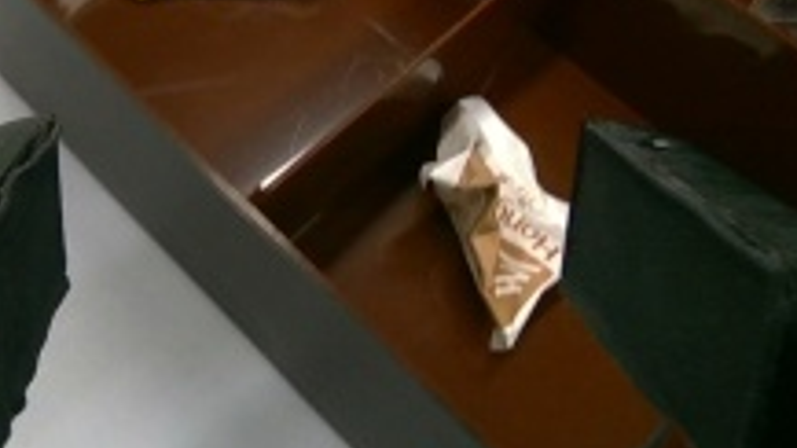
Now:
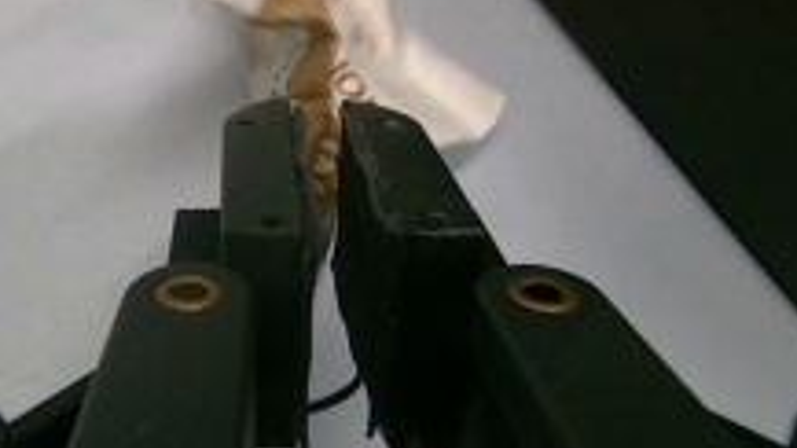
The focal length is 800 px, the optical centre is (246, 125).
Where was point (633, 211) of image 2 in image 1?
out of view
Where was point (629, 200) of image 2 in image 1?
[279, 442]
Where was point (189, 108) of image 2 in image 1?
out of view
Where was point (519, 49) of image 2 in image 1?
[193, 334]
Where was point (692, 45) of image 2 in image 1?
[271, 330]
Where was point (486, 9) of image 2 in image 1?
[168, 306]
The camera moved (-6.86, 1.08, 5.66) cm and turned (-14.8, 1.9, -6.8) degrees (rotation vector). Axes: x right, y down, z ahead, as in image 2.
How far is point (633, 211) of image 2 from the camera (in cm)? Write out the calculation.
In image 1: out of view, so can't triangulate
Estimated depth ≈ 13.3 cm
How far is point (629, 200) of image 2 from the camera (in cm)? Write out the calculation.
In image 1: (279, 442)
Lens distortion: small
Without the rotation = (279, 442) rotated by (14.8, -1.9, 6.8) degrees = (228, 221)
Disparity in x = 228 - 629 = -401 px
Pixels from centre = 228 - 246 = -18 px
Depth = (focal length * move right - pixels from centre * move ahead) / disparity = (800 * (-6.86) - (-18) * 5.66) / (-401) = (-5488 - (-101.88)) / (-401) = -5386.12 / (-401) = 13.4 cm
